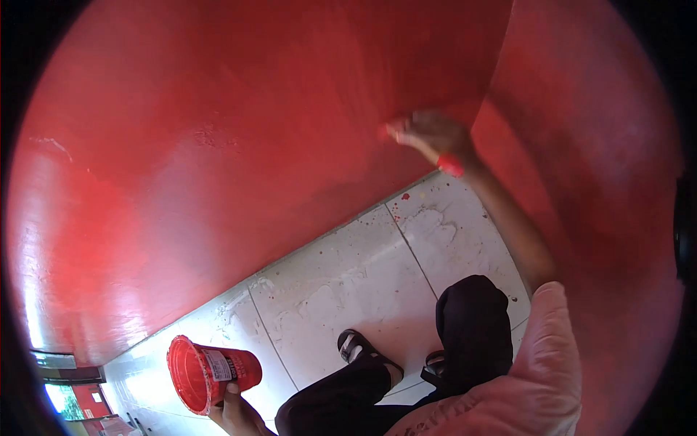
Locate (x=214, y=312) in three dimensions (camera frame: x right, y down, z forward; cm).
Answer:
(-58.7, 37.3, 80.2)

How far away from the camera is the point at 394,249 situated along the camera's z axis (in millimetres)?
689

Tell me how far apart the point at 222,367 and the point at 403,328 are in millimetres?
583

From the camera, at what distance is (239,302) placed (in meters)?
0.79

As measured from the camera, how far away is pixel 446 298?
15.10 inches

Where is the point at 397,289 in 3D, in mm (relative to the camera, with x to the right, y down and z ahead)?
(150, 194, 668)

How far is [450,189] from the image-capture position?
0.68 meters

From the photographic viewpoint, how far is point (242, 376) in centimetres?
19.5

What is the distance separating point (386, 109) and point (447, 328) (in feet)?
1.31

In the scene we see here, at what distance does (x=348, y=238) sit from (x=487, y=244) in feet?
1.50

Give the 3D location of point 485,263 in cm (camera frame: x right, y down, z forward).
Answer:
(43.2, 11.6, 61.1)

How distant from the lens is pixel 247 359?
22.2cm

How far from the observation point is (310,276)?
2.428ft

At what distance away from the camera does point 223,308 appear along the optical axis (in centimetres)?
79.8

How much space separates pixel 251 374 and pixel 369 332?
51.0cm

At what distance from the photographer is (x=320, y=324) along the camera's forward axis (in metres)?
0.70

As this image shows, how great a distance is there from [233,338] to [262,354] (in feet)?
0.52
